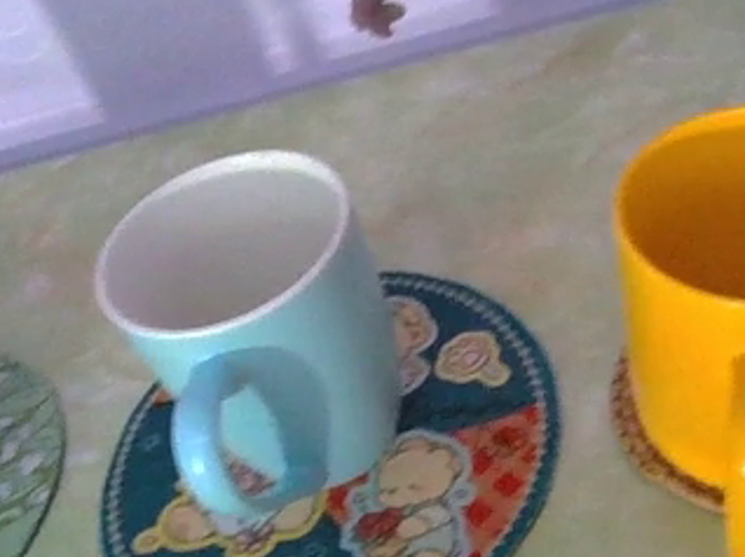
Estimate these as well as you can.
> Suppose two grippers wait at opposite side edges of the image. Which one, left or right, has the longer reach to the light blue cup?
Right.
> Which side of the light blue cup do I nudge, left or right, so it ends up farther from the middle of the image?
Right.
